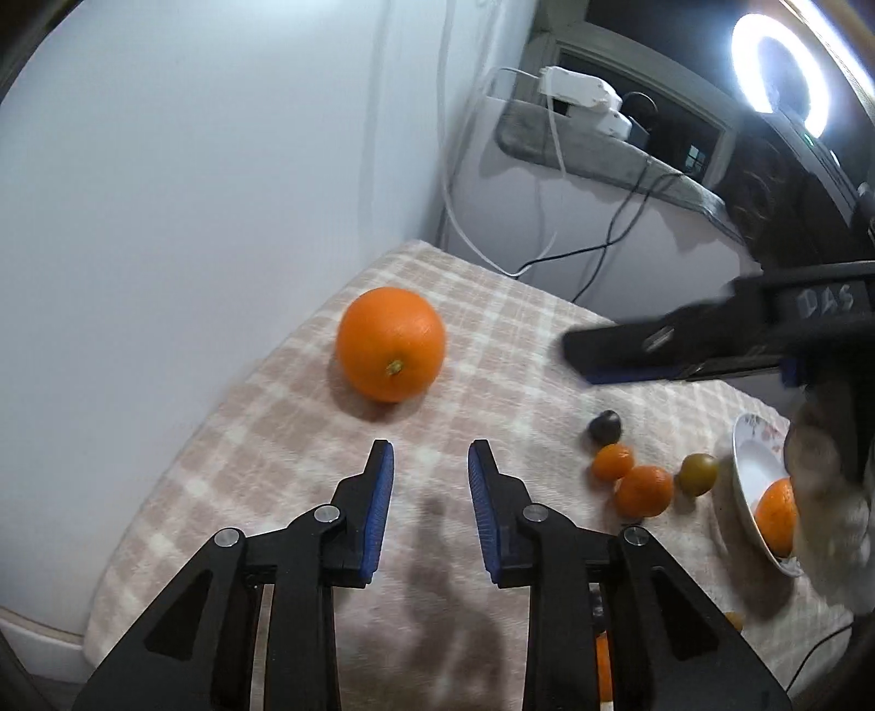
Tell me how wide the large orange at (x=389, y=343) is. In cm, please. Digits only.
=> 6
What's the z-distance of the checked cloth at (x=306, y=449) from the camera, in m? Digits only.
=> 0.17
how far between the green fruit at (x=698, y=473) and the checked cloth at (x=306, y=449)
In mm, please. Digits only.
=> 264
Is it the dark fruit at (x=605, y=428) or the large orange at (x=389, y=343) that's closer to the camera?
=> large orange
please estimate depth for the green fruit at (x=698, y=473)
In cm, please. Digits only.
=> 18
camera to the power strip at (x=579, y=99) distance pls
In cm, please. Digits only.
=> 32
